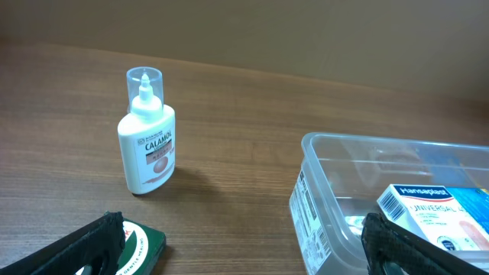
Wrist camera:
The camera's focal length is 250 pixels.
Q1. How far forward must the end effector still travel before its fingertips draw level with the container at (354,164)?
A1. Still 0.175 m.

Q2. Which way is the container at (354,164) from the fingertips, left or right, and how far?
A2. Just about 0.128 m to the right.

Q3. Along the line the hand is pointing, how far ahead of the fingertips does the white Calamol bottle at (147,126) lie?
A3. Around 0.139 m to go.

Q4. What side-to-side motion aligns the claw with the white Calamol bottle at (147,126)?
A4. My estimate is 0.090 m to the left.

